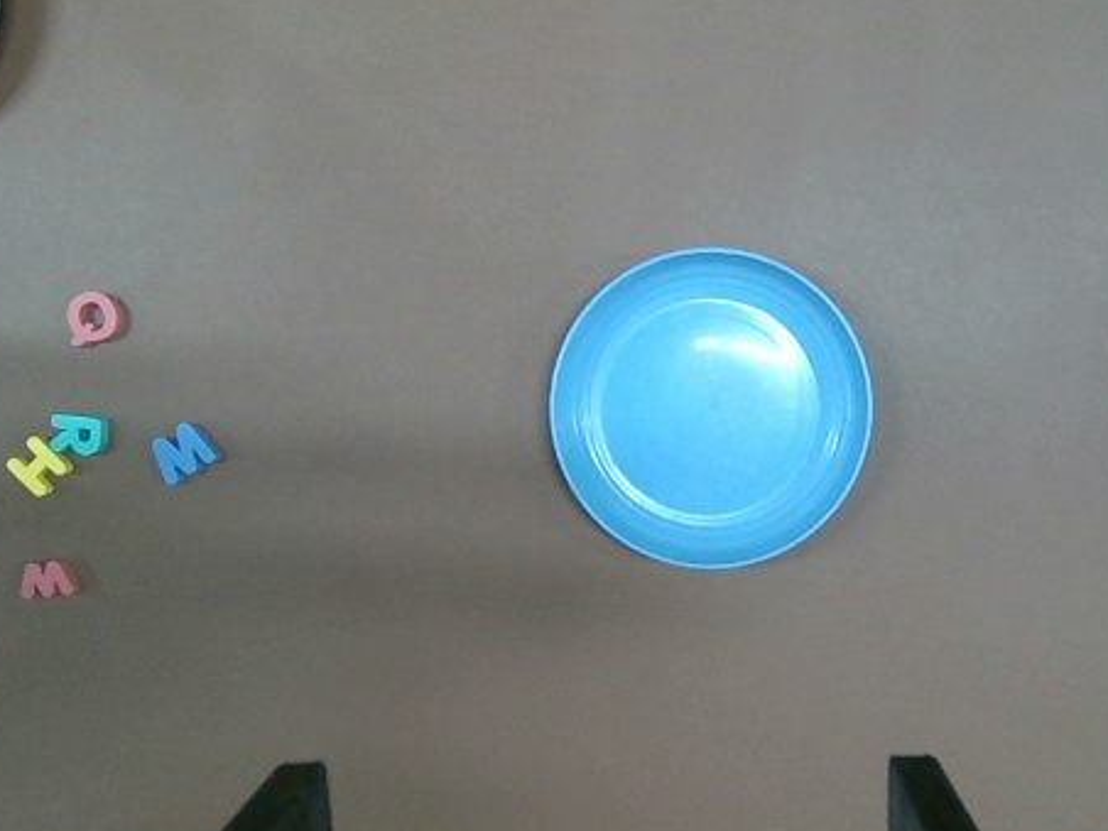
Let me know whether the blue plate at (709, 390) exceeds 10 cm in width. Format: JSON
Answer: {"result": true}
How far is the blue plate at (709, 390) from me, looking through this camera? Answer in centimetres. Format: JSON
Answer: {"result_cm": 60.1}
